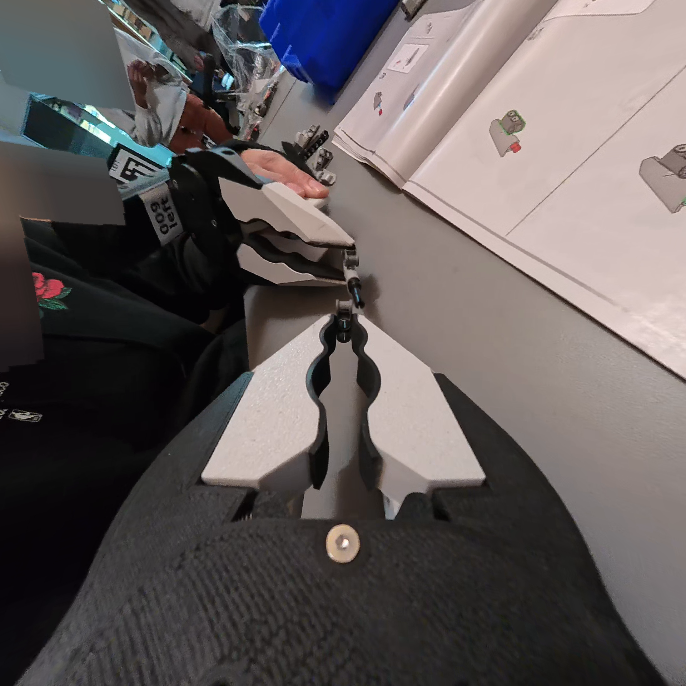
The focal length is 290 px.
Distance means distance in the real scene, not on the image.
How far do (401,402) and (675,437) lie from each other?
0.074 metres

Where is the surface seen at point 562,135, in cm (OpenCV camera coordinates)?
(9.9, -9.4, 13.1)

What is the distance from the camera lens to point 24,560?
17.5 centimetres

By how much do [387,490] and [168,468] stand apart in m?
0.053

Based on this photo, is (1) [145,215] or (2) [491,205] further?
(1) [145,215]

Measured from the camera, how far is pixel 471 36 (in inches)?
6.85

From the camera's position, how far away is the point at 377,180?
0.234 metres

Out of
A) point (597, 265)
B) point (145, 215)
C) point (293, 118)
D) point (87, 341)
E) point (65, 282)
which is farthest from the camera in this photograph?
point (293, 118)

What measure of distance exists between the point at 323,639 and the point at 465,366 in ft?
0.355

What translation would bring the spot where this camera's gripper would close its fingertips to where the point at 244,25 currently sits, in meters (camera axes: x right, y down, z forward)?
(-0.231, -0.734, 0.526)

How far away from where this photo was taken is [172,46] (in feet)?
3.976

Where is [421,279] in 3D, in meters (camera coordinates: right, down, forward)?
(0.044, -0.036, 0.163)

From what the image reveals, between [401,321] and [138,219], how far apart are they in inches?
7.74

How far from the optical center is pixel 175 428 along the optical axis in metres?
0.266

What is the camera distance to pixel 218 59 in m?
1.161

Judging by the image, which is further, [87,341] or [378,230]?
[87,341]

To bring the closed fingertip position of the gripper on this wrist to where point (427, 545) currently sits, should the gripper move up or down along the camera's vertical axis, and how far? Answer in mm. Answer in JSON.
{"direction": "down", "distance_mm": 49}

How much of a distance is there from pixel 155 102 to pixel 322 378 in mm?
1671

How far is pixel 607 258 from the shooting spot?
102 mm

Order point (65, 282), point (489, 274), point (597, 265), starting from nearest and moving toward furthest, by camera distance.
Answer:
point (597, 265) → point (489, 274) → point (65, 282)

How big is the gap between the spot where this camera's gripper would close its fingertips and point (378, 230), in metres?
0.091

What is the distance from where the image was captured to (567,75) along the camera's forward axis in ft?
0.453

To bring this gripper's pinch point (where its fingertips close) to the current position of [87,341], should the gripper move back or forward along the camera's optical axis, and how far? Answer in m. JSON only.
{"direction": "forward", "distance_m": 0.105}

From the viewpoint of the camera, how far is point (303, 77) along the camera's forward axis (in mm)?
396

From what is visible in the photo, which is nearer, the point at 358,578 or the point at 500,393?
the point at 358,578

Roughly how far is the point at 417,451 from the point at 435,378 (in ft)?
0.096

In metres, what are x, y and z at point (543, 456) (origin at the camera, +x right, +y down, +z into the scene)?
(0.067, 0.038, 0.097)
